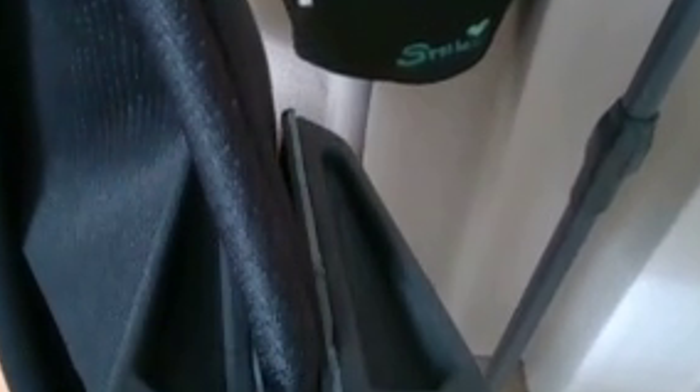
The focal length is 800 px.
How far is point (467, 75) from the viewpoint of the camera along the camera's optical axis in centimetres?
90.7

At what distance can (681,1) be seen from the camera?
44.4 cm

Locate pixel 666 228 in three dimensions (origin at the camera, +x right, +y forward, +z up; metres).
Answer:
(0.279, 0.775, -0.028)

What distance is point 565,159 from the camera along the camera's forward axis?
88.2 cm

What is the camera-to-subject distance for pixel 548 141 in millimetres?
873

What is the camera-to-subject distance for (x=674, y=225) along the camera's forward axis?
760 millimetres

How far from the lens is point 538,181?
924 mm

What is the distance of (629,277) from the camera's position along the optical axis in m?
0.849

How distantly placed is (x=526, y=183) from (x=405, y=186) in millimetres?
225

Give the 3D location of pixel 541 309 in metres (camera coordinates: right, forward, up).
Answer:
(0.154, 0.699, -0.094)

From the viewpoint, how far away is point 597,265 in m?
0.917

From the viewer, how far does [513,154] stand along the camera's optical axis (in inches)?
35.31

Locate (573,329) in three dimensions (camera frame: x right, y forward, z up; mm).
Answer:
(256, 1001, -156)

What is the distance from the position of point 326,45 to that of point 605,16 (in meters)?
0.244

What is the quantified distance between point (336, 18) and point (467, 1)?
0.379 ft
